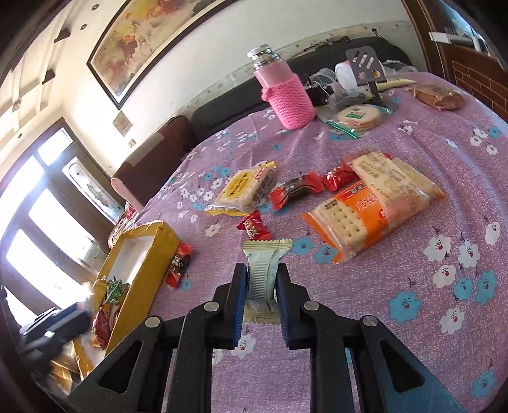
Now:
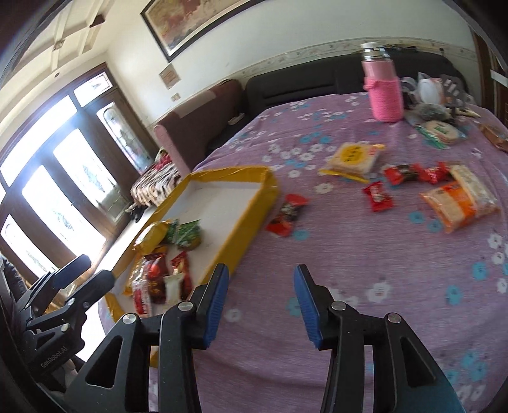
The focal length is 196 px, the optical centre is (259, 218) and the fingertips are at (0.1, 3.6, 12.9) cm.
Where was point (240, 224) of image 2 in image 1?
[134, 283]
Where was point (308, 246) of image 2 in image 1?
[190, 296]
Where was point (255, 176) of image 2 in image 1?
[155, 231]
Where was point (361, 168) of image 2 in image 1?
[241, 200]
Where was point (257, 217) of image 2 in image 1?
[154, 272]
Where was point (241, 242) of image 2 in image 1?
[142, 297]
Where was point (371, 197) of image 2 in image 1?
[247, 234]
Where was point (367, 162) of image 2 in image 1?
[248, 191]
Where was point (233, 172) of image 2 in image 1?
[146, 227]
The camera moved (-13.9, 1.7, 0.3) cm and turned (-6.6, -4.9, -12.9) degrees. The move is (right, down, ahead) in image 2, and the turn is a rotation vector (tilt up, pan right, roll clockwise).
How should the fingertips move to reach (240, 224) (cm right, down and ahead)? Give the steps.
Match in image 1: (134, 283)
Lens distortion: too large to triangulate
Depth ~ 23.3 cm
Right of the camera = (x - centre x) * depth / focal length = (240 - 259) * 23.3 / 196 = -2.3 cm
Down from the camera = (y - centre y) * depth / focal length = (224 - 218) * 23.3 / 196 = 0.7 cm
Offset = (right, down, depth) - fingertips = (-2.3, 0.7, 23.3) - (0.1, 3.6, 12.9) = (-2.4, -2.9, 10.4) cm
Would the fingertips close on that exact spot? no
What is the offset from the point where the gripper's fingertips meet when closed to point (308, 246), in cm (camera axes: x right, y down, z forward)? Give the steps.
Match in image 1: (190, 296)
Lens distortion: too large to triangulate
Depth ~ 22.4 cm
Right of the camera ~ 5.8 cm
Down from the camera ~ 3.2 cm
Offset = (right, down, depth) - fingertips = (5.8, 3.2, 22.4) - (0.1, 3.6, 12.9) = (5.7, -0.4, 9.5) cm
Would the fingertips close on that exact spot? no
